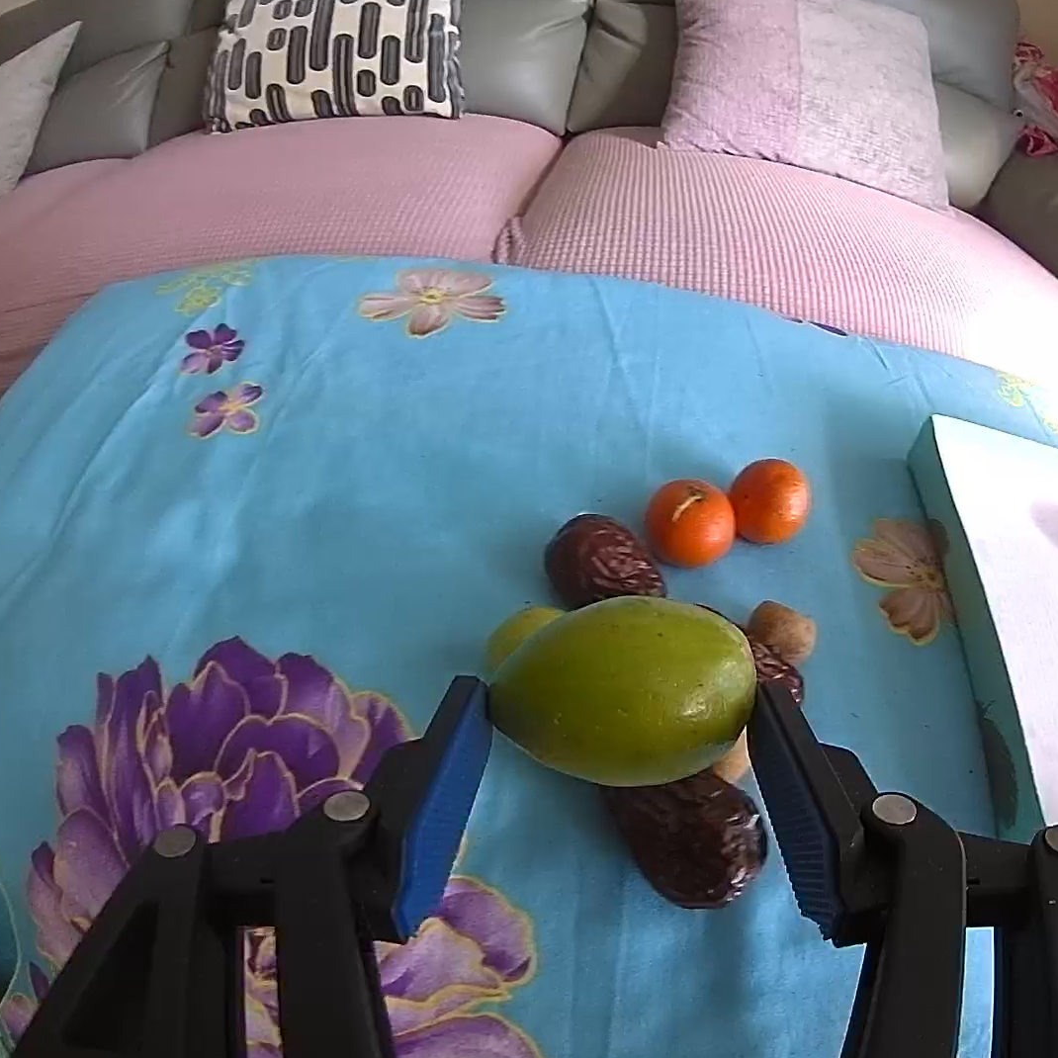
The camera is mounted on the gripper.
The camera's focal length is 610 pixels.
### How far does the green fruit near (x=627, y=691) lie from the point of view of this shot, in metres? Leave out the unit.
0.104

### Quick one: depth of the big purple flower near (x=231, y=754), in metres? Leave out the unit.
0.158

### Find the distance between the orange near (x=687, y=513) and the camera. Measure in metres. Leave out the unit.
0.228

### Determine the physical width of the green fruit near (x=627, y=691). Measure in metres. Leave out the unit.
0.036

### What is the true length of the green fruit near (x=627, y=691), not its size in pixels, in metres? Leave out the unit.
0.051

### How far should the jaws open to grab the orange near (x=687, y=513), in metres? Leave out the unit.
0.035

